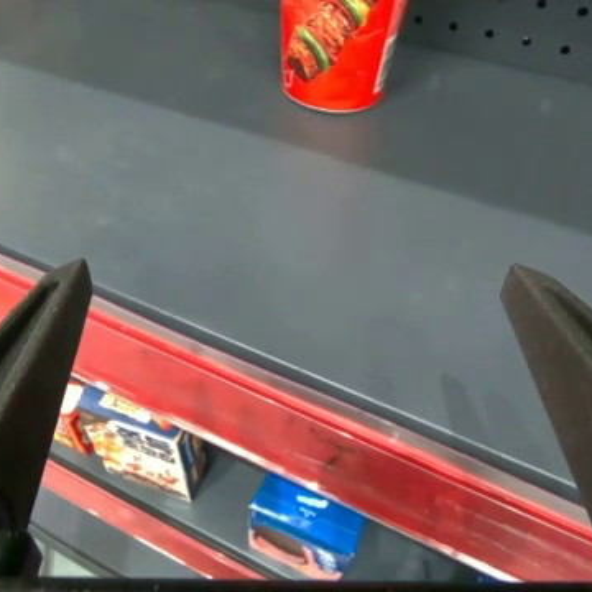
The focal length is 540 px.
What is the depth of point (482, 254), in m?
0.254
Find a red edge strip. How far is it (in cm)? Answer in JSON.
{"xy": [467, 517], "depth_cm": 19.9}
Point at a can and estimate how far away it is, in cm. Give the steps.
Position in the image: (339, 33)
Endpoints: (282, 56), (390, 56)
Apparent size = 390 - 282 = 108 px
True size ≈ 6.3 cm
Depth = focal length * true size / apparent size = 540 * 6.3 / 108 = 31.5 cm
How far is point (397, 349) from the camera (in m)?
0.221
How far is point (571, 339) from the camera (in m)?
0.095
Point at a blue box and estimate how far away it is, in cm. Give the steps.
Position in the image: (306, 528)
Endpoints: (252, 504), (354, 554)
Apparent size = sqrt((354 - 252)^2 + (554 - 504)^2) = 114 px
True size ≈ 9.1 cm
Depth = focal length * true size / apparent size = 540 * 9.1 / 114 = 43.1 cm
